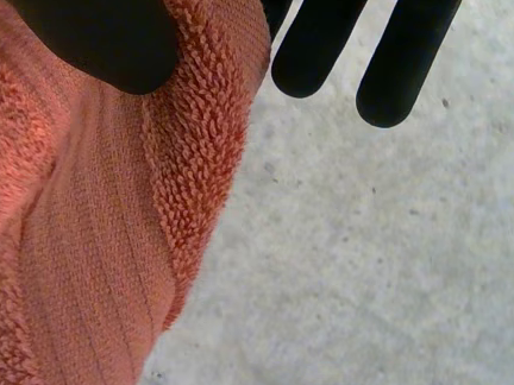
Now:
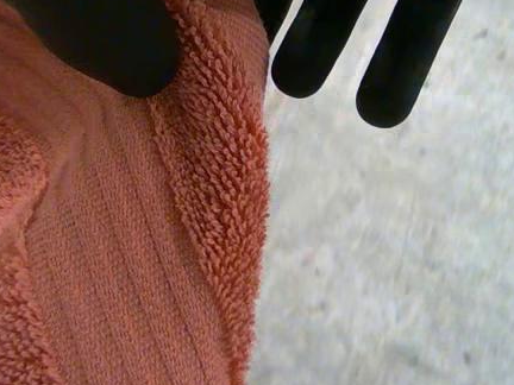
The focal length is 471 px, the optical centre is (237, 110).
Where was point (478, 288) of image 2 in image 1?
[469, 44]
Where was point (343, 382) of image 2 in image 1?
[330, 118]
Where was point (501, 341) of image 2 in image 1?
[479, 90]
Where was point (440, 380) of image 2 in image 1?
[418, 119]
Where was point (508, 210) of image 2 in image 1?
out of view
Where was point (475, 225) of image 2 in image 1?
out of view
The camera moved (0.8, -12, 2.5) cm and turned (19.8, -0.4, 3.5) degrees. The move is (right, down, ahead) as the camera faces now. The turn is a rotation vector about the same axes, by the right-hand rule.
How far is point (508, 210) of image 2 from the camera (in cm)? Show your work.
Same point in image 1: out of view, so can't triangulate
Depth ~ 64.2 cm
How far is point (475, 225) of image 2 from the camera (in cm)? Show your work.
Same point in image 1: out of view, so can't triangulate
Depth ~ 64.3 cm
